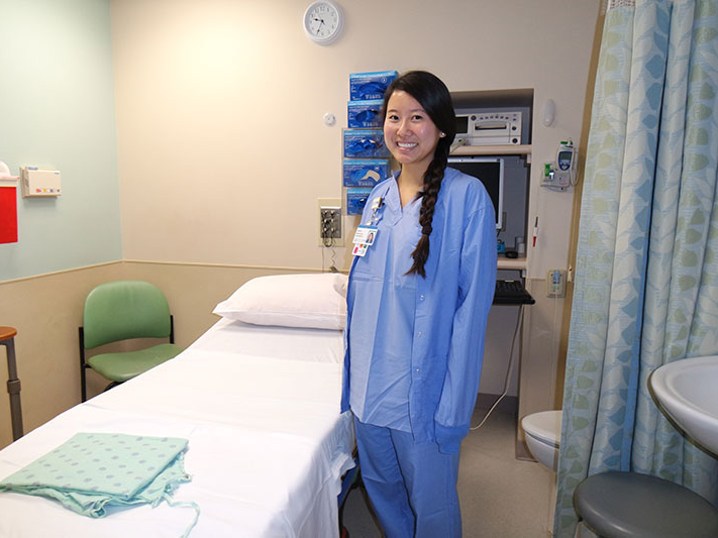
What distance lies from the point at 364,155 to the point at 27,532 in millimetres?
2266

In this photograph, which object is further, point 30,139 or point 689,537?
point 30,139

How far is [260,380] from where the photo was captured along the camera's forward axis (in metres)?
2.07

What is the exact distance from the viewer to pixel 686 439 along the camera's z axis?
1.54 m

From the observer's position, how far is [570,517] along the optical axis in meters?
1.74

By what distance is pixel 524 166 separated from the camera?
3.25m

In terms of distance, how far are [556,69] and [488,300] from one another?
1.83 m

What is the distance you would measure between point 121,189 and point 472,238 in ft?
9.12

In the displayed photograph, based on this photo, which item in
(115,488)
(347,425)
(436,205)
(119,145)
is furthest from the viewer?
(119,145)

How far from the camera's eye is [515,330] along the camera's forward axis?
3.27 m

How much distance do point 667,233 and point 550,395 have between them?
5.22ft

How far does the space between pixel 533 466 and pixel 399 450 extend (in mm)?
1470

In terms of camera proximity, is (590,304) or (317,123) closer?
(590,304)

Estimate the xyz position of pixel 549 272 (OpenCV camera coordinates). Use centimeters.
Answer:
(103, 2, 278)

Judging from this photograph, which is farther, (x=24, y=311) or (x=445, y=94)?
(x=24, y=311)

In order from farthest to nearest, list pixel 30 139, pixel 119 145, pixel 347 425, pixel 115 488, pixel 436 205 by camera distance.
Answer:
pixel 119 145 > pixel 30 139 > pixel 347 425 > pixel 436 205 > pixel 115 488

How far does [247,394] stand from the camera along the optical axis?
1936 millimetres

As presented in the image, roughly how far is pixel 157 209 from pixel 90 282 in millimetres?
617

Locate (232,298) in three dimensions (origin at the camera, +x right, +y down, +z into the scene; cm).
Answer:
(-68, 16, 276)

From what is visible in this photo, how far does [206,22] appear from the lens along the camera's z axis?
3135mm

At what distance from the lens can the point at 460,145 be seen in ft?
9.42

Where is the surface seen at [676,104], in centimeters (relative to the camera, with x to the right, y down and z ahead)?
(90, -47, 146)

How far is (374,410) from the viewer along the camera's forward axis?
1.55 meters
